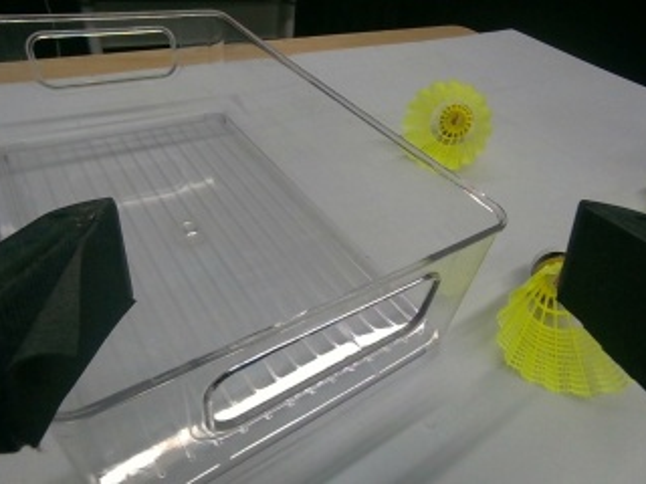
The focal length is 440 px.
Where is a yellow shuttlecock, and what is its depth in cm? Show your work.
Pixel: (449, 115)
Edge pixels: (415, 95), (483, 145)
Apparent span = sqrt((483 - 415)**2 + (145 - 95)**2) = 84 px
True span ~ 6.2 cm
Distance = focal length * true span / apparent span = 440 * 6.2 / 84 = 32.5 cm
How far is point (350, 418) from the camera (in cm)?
17.7
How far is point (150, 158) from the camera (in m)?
0.30
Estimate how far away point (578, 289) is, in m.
0.09
